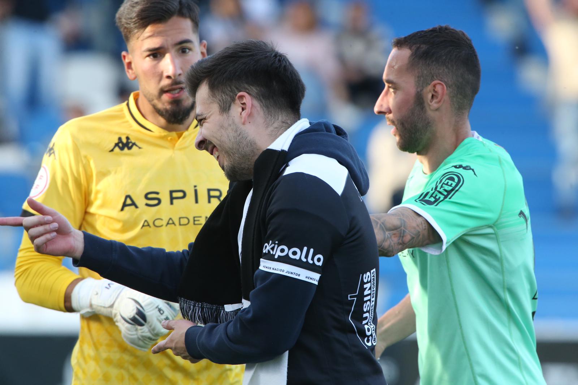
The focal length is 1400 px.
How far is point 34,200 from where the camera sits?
448 centimetres

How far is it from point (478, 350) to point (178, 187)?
1.51 m

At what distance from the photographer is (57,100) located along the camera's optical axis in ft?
61.5

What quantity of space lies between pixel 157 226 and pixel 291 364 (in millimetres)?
1859

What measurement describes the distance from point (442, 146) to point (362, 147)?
49.4 ft

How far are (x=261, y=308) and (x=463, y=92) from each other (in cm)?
210

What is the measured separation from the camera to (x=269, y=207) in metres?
4.01

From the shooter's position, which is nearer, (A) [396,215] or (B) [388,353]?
(A) [396,215]

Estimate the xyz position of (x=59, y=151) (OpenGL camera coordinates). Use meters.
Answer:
(-0.97, 0.17, -5.88)

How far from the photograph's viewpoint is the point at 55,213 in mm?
4719

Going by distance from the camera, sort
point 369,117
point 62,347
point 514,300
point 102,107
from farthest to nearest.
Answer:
point 369,117 > point 102,107 > point 62,347 > point 514,300

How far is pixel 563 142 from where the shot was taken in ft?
64.9

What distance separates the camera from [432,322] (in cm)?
547

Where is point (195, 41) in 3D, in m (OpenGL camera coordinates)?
(-0.41, 0.67, -6.23)

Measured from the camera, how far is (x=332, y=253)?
13.2ft

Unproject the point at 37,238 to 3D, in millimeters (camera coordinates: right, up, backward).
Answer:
(-838, -152, -4660)

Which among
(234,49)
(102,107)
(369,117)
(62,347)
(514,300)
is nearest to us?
(234,49)

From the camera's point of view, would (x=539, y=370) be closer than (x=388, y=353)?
Yes

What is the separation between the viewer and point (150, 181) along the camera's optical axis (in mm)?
5906

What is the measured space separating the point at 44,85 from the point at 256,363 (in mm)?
14791

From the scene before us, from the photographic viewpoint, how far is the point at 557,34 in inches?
802

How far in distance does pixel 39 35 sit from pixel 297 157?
14432 millimetres

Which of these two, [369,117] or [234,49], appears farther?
[369,117]
